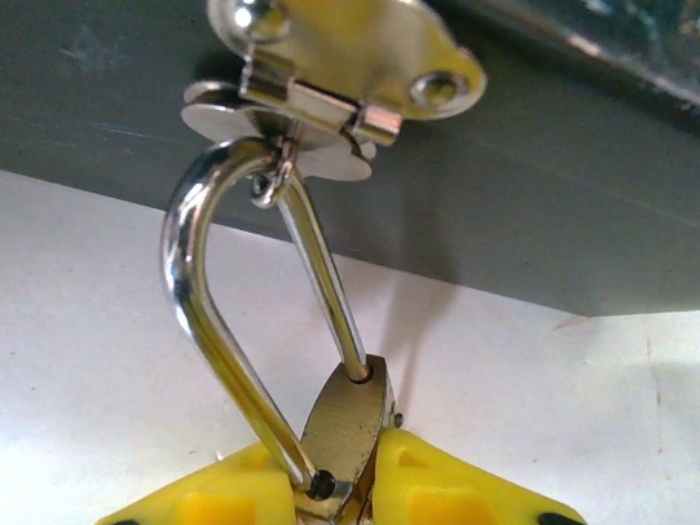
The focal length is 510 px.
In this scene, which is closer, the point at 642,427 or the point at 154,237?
the point at 154,237

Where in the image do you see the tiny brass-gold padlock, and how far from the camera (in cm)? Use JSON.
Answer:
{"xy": [352, 419], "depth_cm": 9.7}

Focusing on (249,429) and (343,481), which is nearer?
(343,481)

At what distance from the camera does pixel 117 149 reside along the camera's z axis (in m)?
0.084

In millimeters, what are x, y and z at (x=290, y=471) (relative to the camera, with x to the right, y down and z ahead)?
(-9, 31, 75)

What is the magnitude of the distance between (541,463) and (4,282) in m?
0.136

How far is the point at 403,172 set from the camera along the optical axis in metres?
0.078

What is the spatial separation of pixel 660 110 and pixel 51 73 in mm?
73

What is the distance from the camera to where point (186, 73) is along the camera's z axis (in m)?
0.060

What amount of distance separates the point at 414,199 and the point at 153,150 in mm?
44

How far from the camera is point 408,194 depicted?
0.283 feet

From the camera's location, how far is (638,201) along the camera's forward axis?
76mm

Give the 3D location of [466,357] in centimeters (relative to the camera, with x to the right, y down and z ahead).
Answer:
(3.0, 2.5, 13.3)

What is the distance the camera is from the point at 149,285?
105 millimetres

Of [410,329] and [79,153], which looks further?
[410,329]

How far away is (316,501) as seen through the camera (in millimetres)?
83

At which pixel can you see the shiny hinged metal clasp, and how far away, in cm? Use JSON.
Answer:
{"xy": [343, 61], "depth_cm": 5.1}

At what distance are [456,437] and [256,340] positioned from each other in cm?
5.7

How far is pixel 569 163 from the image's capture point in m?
0.068
